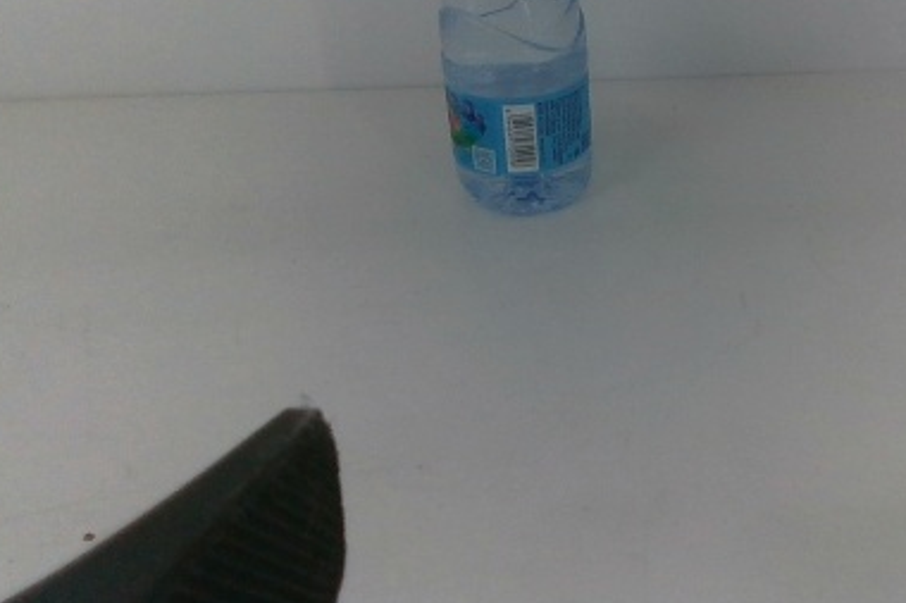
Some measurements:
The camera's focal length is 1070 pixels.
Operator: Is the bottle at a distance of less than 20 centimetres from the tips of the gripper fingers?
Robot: no
